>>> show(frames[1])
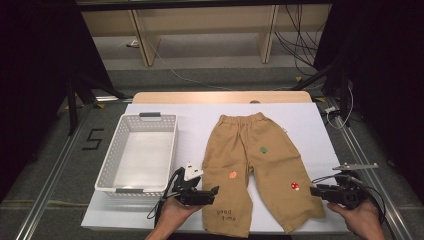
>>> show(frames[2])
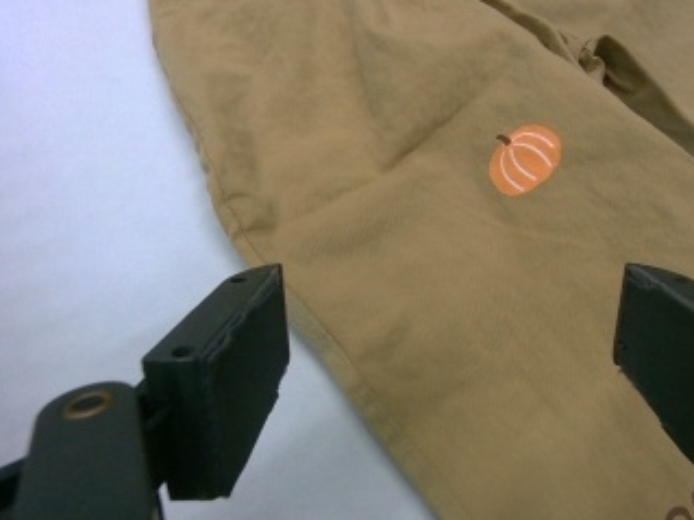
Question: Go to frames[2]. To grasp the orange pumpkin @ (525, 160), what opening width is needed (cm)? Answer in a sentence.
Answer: The physical width of the orange pumpkin @ (525, 160) comes out to 2.6 cm.

